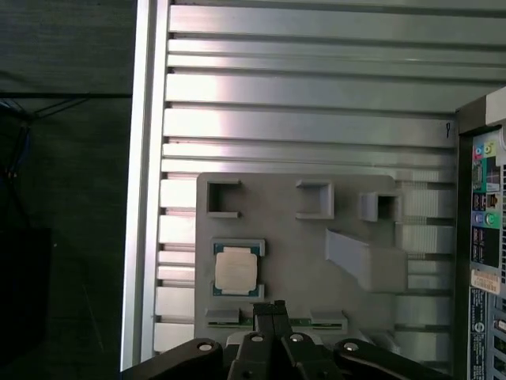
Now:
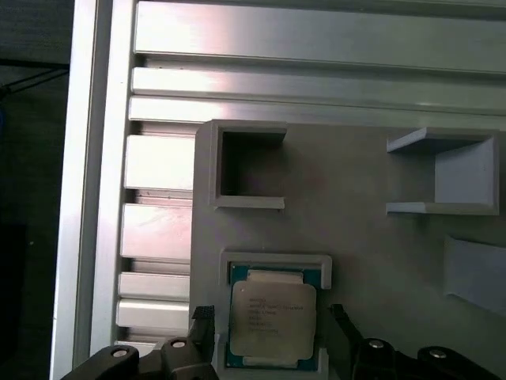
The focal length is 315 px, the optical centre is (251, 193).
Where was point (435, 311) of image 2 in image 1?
[320, 267]
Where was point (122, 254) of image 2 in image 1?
[159, 241]
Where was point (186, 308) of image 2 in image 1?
[193, 269]
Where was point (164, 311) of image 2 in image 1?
[181, 271]
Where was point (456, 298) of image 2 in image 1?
[331, 260]
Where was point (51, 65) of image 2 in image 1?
[71, 95]
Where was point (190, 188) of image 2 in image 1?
[194, 206]
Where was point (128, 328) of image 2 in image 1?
[163, 280]
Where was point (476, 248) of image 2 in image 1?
[332, 234]
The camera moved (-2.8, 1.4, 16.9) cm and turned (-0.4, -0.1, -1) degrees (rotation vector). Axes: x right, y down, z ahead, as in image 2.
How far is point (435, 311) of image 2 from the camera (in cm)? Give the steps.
In image 1: (320, 267)
Lens distortion: small
Without the rotation = (320, 267) rotated by (0.4, 0.1, 1) degrees = (319, 266)
Shift in x = 319 - 435 = -116 px
Pixels from centre = 319 - 251 = 68 px
Depth = (focal length × move right - pixels from centre × move ahead) / shift = (315 × (-2.8) - 68 × 16.9) / (-116) = (-882 - 1149.2) / (-116) = -2031.2 / (-116) = 17.5 cm
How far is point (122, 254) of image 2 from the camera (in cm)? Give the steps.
In image 1: (159, 241)
Lens distortion: small
Without the rotation = (159, 241) rotated by (0.4, 0.1, 1) degrees = (159, 237)
Shift in x = 159 - 122 = 37 px
Pixels from centre = 159 - 251 = -92 px
Depth = (focal length × move right - pixels from centre × move ahead) / shift = (315 × (-2.8) - (-92) × 16.9) / 37 = (-882 - (-1554.8)) / 37 = 672.8 / 37 = 18.2 cm
